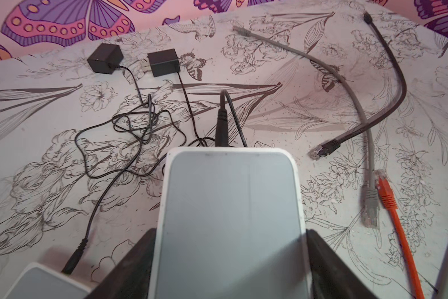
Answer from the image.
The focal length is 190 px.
Input: If I poke the right side of the thicker black power plug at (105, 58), as seen in the image, does it move closer to the orange connector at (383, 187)?
Output: No.
Input: Suppose the image is mirrored across its horizontal midline. Is the orange connector then left or right of centre?
Output: Right.
Input: Rotate the picture 90 degrees clockwise: which edge, top or bottom, is the thicker black power plug now closer to?
Output: Top.
